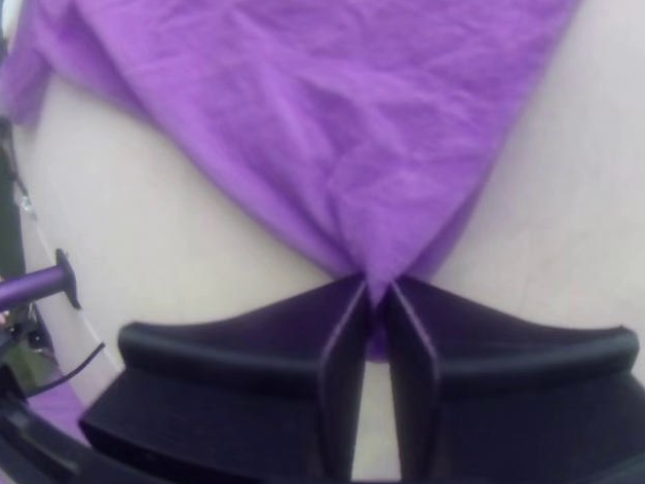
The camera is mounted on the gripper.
What's the depth to the surface at (231, 232) in centimeters? Just the number. Answer: 15.9
How far is the surface at (491, 69) located from the surface at (172, 135) in centimeters? Just the number. Answer: 12.9
How far is the surface at (524, 424) from me, looking through this camera in centimeters? Just the number. Answer: 3.4
Guess how far the surface at (172, 135) is from the lens. In centimeters, please. Just the number. Answer: 14.1
So how far away from us is the surface at (239, 0) in this picture in centimeters? Just the number. Answer: 11.7
Range to the surface at (460, 9) in centimeters? Just the number. Answer: 8.5
Give an estimate of the distance between the surface at (231, 232) and the surface at (239, 0). In centimeters, please. Just the number. Answer: 10.1
